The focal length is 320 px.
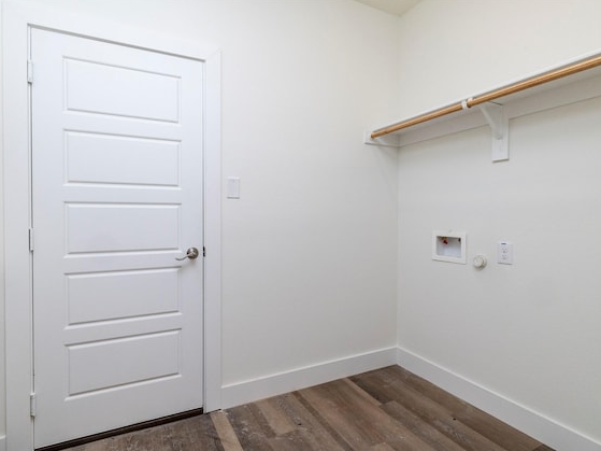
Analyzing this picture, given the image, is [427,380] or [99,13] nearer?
[99,13]

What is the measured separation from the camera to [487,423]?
1.83 m

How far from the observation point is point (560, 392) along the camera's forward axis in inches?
64.9

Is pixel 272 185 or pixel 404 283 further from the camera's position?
pixel 404 283

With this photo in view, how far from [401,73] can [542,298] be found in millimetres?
1808

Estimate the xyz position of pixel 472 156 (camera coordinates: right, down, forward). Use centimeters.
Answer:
(106, -42, 203)

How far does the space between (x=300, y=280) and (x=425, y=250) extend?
94 cm

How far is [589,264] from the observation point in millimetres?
1547

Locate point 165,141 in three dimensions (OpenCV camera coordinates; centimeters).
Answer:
(-76, -47, 174)

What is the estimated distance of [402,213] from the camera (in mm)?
2529

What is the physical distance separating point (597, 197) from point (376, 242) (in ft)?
4.09

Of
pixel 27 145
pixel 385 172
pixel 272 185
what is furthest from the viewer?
pixel 385 172

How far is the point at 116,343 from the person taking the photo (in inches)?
65.3

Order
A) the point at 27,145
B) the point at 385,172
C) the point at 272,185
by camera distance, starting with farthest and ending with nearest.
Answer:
the point at 385,172, the point at 272,185, the point at 27,145

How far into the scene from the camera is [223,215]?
190 centimetres

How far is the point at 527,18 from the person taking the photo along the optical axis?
1.76 metres

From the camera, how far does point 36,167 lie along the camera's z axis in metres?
1.47

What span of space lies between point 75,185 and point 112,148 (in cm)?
26

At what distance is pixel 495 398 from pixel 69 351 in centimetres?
233

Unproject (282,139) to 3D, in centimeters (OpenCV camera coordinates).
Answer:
(-12, -56, 208)

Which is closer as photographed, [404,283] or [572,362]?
[572,362]

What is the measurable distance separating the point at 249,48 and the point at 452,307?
6.92 ft

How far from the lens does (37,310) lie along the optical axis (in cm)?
149
